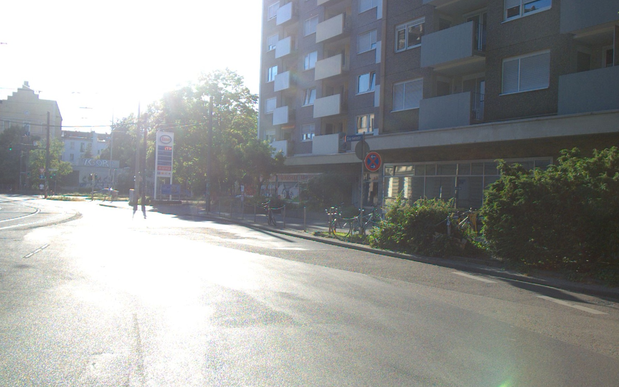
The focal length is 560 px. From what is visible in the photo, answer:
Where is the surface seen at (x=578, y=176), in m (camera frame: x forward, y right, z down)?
(10.83, 5.24, -0.32)

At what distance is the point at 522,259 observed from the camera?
1185cm

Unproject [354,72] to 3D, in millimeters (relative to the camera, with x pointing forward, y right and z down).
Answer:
(40162, 3237, -8272)

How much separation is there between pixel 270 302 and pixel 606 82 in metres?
15.0

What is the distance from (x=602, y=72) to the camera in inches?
707

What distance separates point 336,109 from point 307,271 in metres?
30.6

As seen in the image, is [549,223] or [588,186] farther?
[549,223]

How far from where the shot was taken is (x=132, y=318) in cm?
659

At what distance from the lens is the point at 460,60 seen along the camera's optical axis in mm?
24003

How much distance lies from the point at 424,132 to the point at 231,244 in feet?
35.6

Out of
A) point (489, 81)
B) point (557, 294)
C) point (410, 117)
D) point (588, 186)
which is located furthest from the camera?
point (410, 117)

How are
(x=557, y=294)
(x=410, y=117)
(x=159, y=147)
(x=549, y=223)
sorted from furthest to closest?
(x=159, y=147), (x=410, y=117), (x=549, y=223), (x=557, y=294)

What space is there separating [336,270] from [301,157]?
106 ft

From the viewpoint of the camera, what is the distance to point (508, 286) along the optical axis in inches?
391

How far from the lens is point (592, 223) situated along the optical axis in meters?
10.5

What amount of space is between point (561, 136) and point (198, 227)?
48.6ft

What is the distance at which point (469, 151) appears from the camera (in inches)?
929

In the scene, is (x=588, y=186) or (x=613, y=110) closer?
(x=588, y=186)

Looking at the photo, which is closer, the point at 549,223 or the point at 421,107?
the point at 549,223

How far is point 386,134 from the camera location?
26.0m

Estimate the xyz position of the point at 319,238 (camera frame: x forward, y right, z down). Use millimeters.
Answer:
(19497, 363, 1489)

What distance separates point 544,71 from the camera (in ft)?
67.9

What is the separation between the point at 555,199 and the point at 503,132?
9.76 metres
